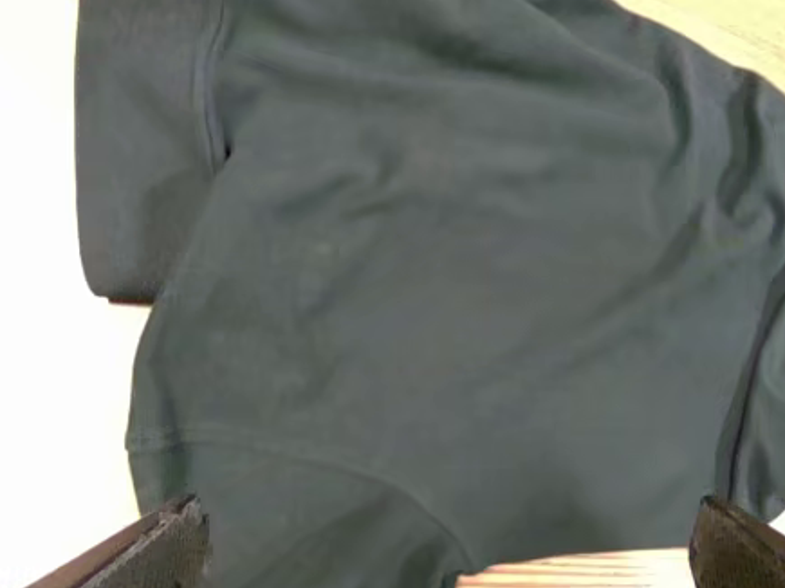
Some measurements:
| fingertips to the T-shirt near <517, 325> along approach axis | 252 mm |
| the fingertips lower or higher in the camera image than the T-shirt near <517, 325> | lower |
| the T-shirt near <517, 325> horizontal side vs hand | right |
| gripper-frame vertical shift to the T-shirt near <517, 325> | 91 mm down |
